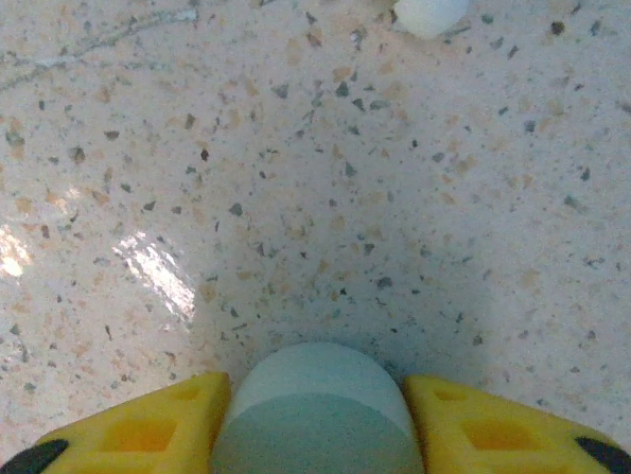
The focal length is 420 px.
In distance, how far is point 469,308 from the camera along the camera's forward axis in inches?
3.48

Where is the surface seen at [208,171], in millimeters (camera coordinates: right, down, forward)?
(-22, -14, 86)

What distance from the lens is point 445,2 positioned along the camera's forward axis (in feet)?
0.220

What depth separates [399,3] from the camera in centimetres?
6.9

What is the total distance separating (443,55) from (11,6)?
0.086 metres

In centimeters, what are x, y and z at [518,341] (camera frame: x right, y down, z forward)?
(4.4, 2.3, 8.9)

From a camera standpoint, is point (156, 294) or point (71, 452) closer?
point (71, 452)

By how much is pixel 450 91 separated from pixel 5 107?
0.300 ft

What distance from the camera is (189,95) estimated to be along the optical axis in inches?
3.27

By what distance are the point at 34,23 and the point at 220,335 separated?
0.075 meters

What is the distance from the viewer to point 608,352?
88mm

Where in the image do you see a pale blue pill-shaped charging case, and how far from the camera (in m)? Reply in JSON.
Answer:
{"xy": [316, 417], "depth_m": 0.068}

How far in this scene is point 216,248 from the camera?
0.090 meters

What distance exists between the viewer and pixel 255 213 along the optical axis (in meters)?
0.088

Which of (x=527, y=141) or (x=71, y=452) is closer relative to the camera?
(x=71, y=452)

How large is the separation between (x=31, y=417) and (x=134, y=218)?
6.2cm

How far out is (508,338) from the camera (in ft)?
0.293
